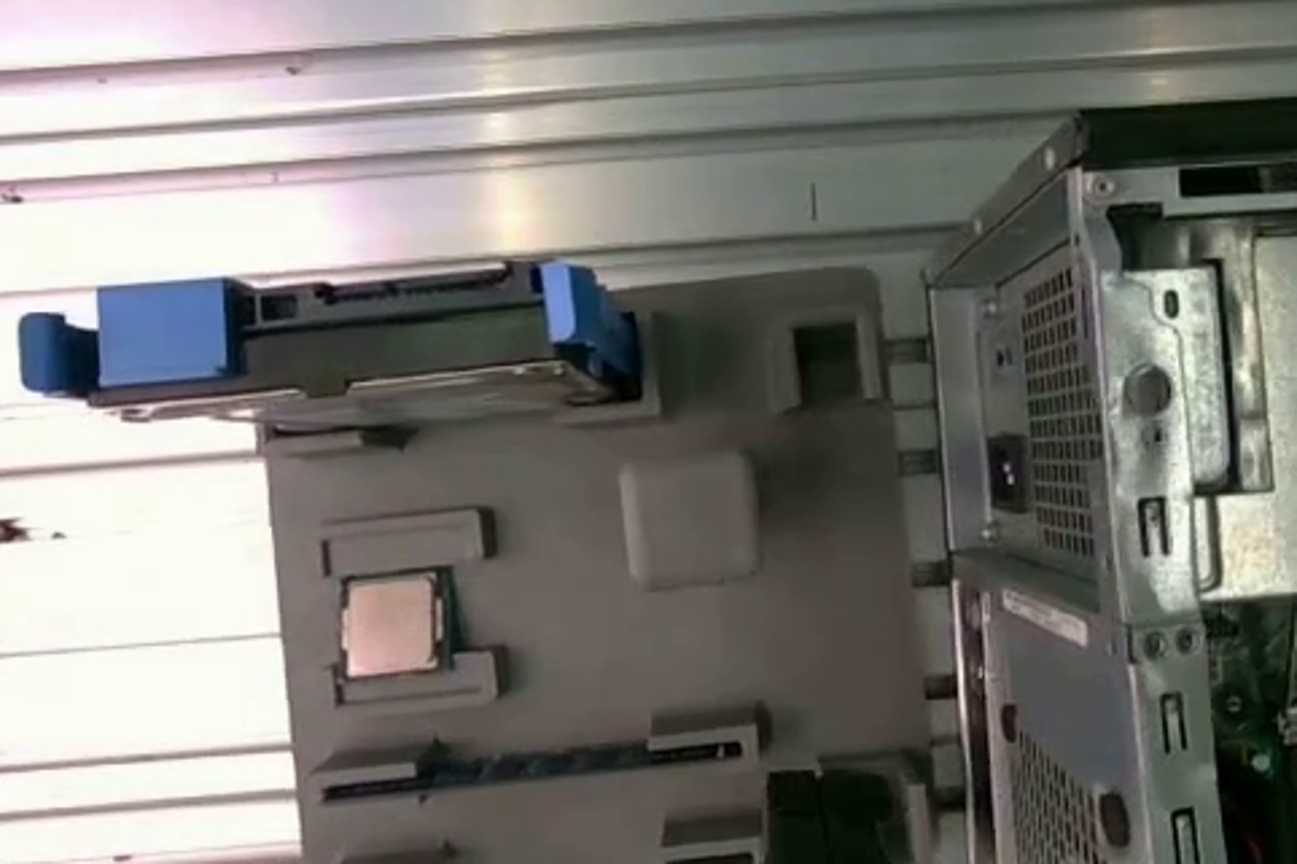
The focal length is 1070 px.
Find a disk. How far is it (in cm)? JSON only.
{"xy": [332, 329], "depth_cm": 22.2}
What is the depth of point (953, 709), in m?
0.375
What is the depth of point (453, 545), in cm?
35.9
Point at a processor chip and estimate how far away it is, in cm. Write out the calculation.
Pixel: (391, 625)
Opposite edges: (343, 625), (442, 625)
Size in the image = 442 − 343 = 99 px
True size ≈ 3.3 cm
Depth = focal length × true size / size in the image = 1070 × 3.3 / 99 = 35.7 cm
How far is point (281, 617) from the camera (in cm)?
36.5
